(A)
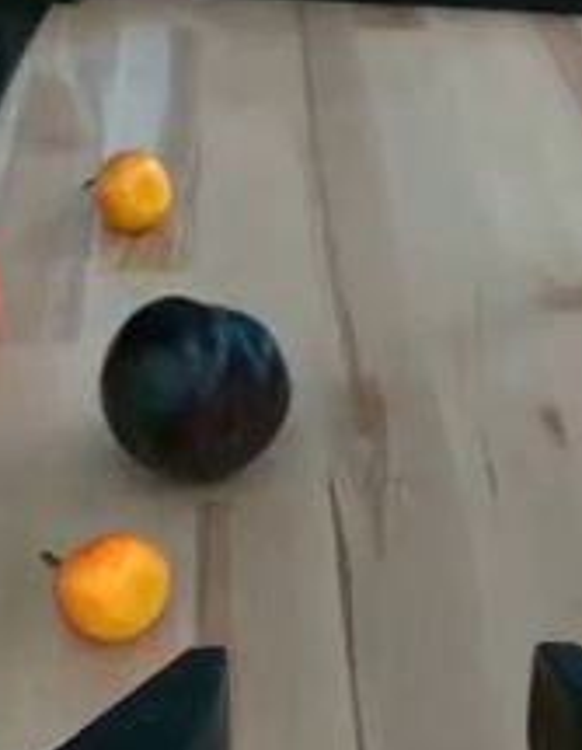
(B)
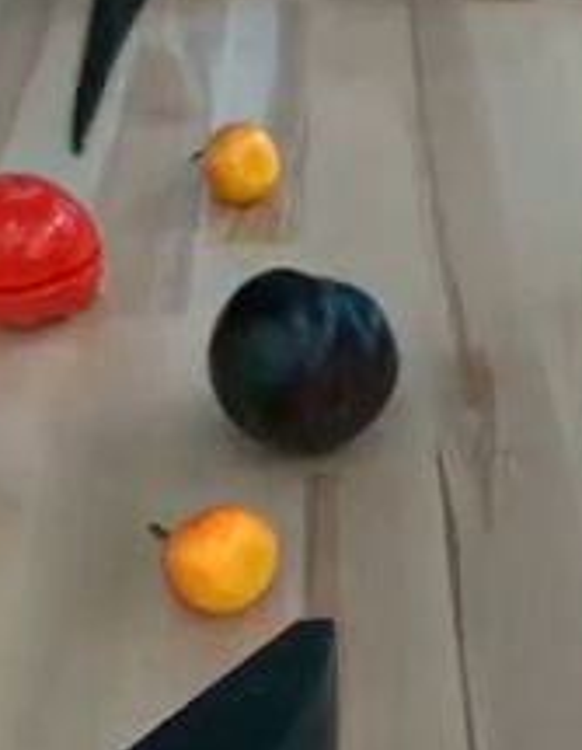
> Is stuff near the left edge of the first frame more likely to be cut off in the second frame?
No.
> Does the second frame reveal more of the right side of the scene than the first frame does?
No.
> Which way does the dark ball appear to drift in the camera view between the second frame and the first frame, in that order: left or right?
Left.
